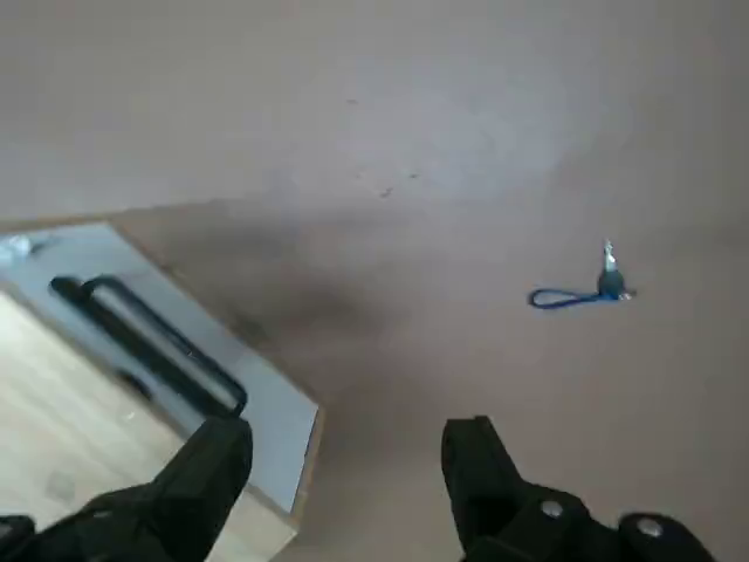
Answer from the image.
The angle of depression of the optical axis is 78 deg.
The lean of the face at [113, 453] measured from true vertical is 88 deg.
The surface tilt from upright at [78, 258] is 2 deg.
